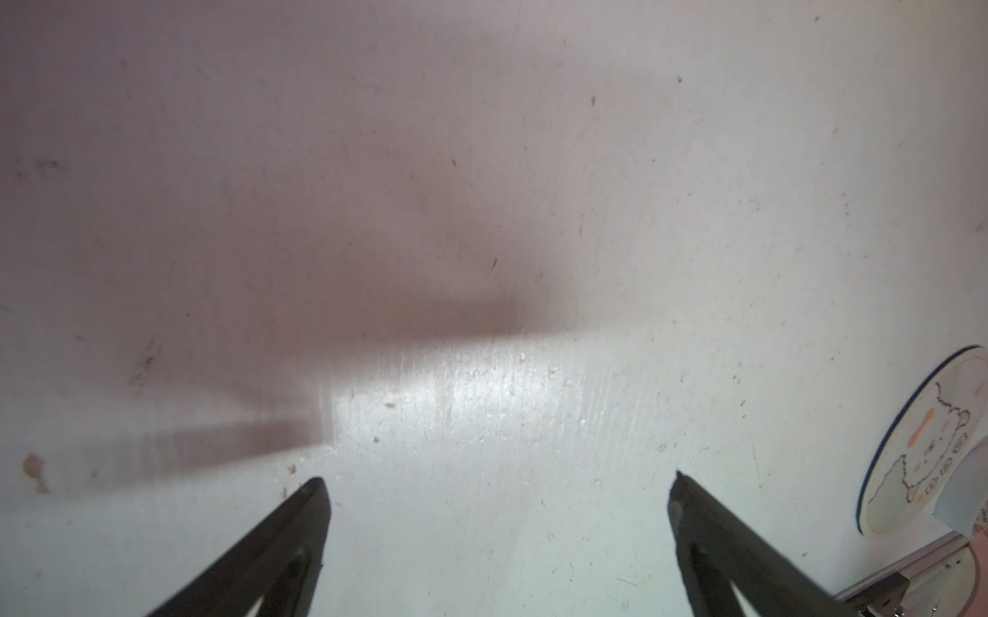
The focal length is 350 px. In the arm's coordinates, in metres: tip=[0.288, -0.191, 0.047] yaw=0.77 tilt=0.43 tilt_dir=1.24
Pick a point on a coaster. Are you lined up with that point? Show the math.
Coaster: pixel (897, 464)
Going straight down, the gripper lands at: (458, 427)
Error right in the image ~ 0.370 m
Error up in the image ~ -0.123 m
Image right, in the arm's axes = (cos(yaw), sin(yaw)) = (cos(0.77), sin(0.77)) = (0.718, 0.696)
Image up, in the arm's axes = (-sin(yaw), cos(yaw)) = (-0.696, 0.718)
Move = error right * image right + error up * image up = 0.370 * (0.718, 0.696) + (-0.123) * (-0.696, 0.718) = (0.351, 0.169) m
New position = tip + move = (0.288, -0.191) + (0.351, 0.169) = (0.639, -0.022) m
Length of the move = sqrt(0.351**2 + 0.169**2) = 0.390 m
Lined up (within 0.02 m)? 0.390 >= 0.02, so no
